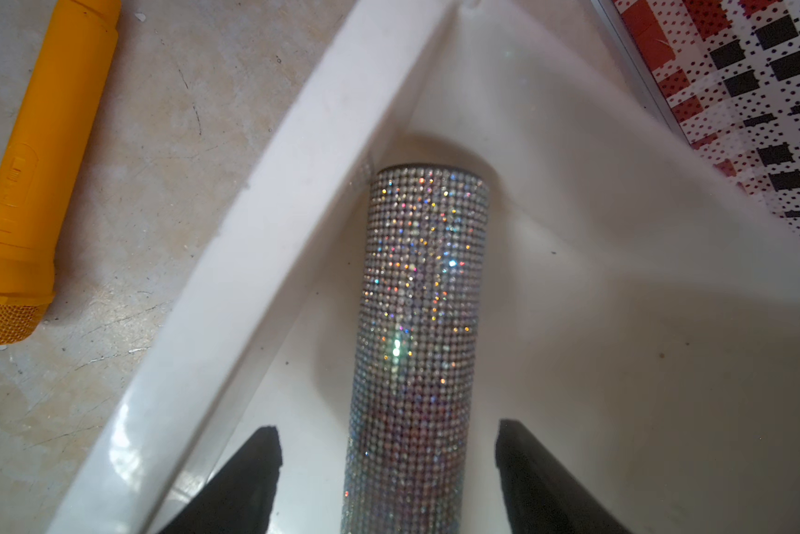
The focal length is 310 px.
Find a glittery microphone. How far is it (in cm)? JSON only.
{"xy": [420, 299], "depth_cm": 9.5}
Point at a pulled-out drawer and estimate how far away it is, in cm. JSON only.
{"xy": [235, 289], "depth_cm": 6.1}
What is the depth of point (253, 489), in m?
0.078
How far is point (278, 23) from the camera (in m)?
0.261
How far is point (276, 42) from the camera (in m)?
0.261
